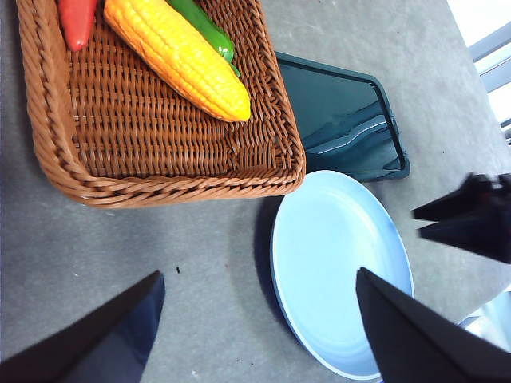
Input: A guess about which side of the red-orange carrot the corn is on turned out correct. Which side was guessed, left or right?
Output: right
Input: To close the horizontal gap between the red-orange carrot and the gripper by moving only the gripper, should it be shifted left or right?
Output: left
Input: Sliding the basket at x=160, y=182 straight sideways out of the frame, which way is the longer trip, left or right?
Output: right
